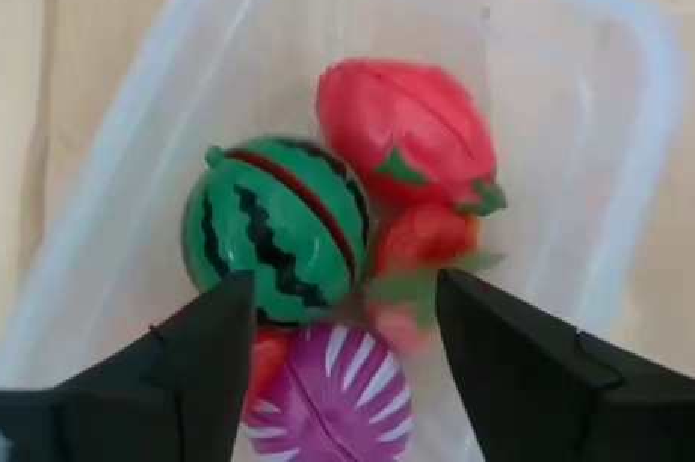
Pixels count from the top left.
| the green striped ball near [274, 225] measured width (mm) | 56 |
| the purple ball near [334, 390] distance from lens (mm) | 146 |
